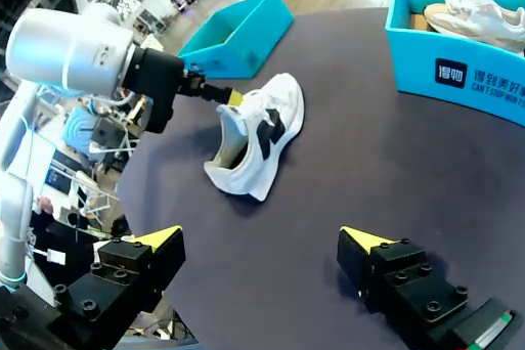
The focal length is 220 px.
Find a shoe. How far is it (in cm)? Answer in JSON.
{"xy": [260, 126], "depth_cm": 38.2}
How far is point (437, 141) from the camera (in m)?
0.263
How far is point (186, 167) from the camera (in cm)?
59.9
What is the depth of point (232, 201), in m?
0.447
